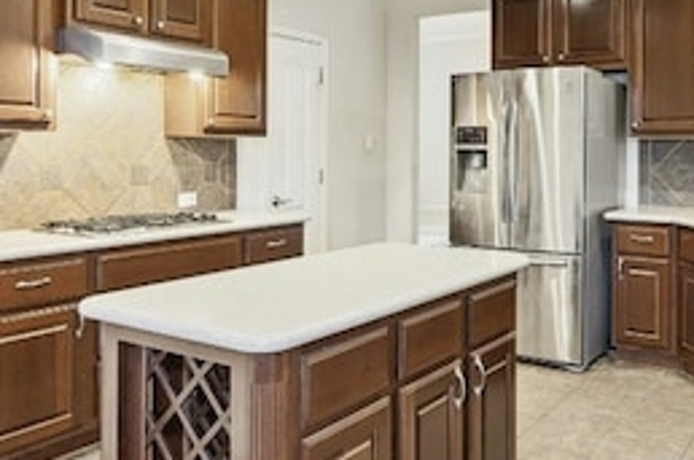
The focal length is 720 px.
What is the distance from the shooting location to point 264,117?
422 centimetres

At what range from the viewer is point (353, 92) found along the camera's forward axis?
537 cm

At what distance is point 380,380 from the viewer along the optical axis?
1853 millimetres

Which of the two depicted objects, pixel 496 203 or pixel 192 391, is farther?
pixel 496 203

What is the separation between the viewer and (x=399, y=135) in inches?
222

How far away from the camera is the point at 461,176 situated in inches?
173

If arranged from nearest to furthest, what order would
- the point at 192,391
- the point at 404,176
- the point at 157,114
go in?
the point at 192,391, the point at 157,114, the point at 404,176

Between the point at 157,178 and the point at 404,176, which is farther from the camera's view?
the point at 404,176

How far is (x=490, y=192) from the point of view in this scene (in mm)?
4258

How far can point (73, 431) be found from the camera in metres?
3.19

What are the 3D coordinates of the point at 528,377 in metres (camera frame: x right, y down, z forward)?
(1.03, 0.80, 3.96)

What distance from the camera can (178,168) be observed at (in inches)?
165

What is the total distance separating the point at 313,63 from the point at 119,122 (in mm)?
1613

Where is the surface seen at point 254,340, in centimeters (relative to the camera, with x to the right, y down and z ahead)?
(-17, 21, 152)

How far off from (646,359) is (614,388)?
53 cm

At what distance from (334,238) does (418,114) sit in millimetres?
1202

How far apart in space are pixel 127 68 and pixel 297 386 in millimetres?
2564

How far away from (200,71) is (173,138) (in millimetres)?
589

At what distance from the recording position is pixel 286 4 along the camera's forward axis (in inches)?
188

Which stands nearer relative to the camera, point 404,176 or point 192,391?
point 192,391

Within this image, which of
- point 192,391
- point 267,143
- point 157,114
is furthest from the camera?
point 267,143

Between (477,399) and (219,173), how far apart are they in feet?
8.52

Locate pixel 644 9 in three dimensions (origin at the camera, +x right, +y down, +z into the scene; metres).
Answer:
(1.81, -1.34, 4.01)
